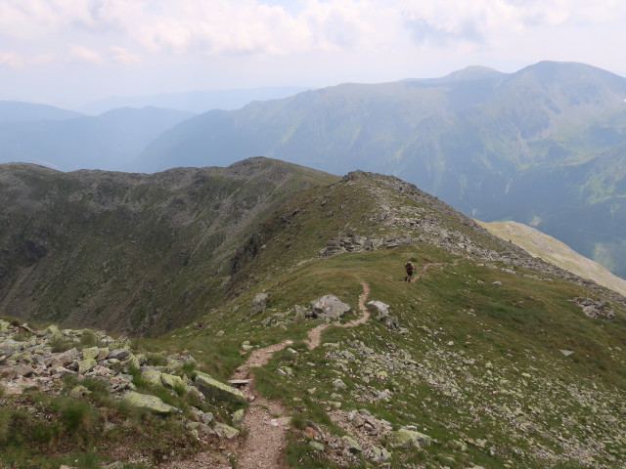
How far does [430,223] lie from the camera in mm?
65688

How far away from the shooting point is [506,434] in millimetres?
19953

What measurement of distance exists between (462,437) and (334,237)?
158ft

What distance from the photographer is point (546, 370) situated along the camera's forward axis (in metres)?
28.7

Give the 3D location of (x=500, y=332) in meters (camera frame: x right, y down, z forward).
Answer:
(18.46, 9.69, 33.47)

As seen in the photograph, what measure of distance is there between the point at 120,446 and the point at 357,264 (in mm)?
37188

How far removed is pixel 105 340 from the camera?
17.5 meters

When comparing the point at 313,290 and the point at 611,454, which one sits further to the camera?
the point at 313,290

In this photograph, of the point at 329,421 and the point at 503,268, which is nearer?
the point at 329,421

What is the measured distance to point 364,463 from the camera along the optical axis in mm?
13695

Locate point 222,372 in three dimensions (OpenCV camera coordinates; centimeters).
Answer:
(-515, 788, 1933)

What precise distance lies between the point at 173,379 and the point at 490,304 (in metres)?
35.3

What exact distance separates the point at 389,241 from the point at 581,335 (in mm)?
26882

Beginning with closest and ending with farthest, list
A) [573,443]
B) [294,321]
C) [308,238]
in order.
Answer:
[573,443] < [294,321] < [308,238]

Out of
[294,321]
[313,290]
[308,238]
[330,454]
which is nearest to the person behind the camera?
[330,454]

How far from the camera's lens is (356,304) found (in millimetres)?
32281

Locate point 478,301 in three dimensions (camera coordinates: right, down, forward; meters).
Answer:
(18.94, 7.65, 38.78)

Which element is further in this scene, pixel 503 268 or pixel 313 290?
pixel 503 268

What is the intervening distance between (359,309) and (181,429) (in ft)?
69.5

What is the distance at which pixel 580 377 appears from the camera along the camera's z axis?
96.0ft

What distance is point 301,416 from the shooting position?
15453 millimetres

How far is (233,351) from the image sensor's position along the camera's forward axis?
23422 millimetres

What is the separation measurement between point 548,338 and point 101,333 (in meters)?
39.1
